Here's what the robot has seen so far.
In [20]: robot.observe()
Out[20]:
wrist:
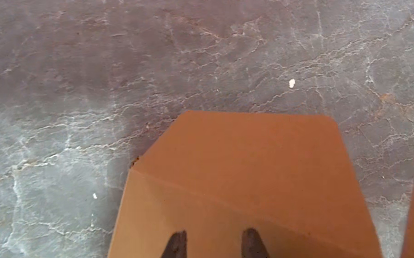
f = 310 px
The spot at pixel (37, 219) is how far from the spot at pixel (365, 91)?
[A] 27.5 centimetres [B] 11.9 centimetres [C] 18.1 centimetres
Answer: [A] 27.5 centimetres
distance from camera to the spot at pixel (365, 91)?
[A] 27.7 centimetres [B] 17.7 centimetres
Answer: [A] 27.7 centimetres
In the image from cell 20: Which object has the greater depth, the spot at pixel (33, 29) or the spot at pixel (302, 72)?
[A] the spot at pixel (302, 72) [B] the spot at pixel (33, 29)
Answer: [A] the spot at pixel (302, 72)
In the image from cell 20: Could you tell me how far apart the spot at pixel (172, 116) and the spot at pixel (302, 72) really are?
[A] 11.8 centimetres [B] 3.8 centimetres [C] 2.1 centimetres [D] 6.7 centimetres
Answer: [A] 11.8 centimetres
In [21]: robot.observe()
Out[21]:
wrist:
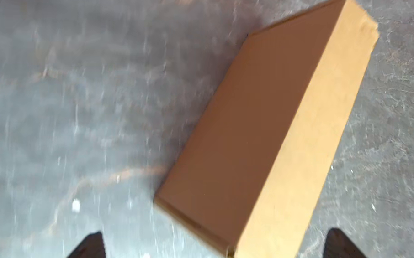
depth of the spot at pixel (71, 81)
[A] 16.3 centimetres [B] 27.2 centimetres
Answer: [B] 27.2 centimetres
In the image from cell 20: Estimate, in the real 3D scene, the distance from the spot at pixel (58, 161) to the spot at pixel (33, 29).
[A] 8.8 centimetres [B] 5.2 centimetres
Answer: [A] 8.8 centimetres
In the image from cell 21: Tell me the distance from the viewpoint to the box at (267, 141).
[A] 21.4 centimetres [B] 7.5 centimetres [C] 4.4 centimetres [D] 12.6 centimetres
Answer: [A] 21.4 centimetres
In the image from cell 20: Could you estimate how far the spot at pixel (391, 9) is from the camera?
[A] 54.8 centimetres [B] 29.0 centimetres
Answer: [B] 29.0 centimetres
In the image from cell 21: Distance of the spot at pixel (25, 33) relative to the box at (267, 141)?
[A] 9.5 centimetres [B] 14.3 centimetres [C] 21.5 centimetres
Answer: [C] 21.5 centimetres
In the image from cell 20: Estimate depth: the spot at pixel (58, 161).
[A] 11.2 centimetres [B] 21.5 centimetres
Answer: [B] 21.5 centimetres
